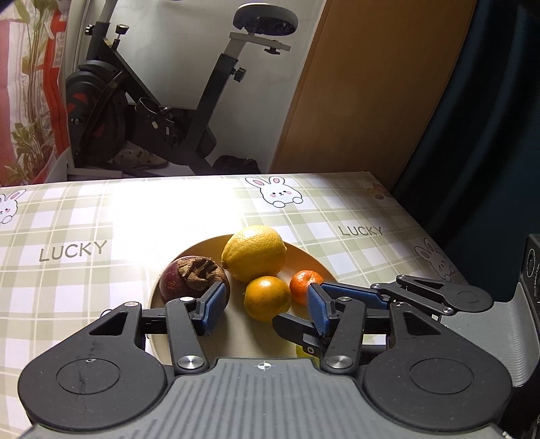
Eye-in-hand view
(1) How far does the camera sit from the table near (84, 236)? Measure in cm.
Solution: About 25 centimeters.
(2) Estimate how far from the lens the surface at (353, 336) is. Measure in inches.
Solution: About 3 inches.
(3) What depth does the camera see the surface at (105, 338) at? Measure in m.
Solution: About 0.06 meters.
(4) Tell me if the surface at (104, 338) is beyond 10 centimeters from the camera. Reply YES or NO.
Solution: NO.
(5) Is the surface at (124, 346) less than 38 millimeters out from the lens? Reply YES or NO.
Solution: NO.
